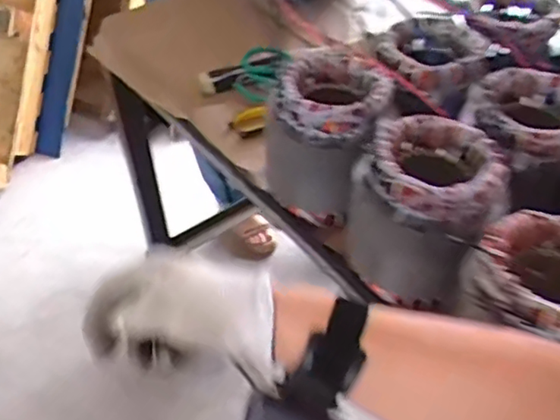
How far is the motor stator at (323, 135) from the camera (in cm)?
73.7
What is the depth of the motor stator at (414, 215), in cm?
65.6
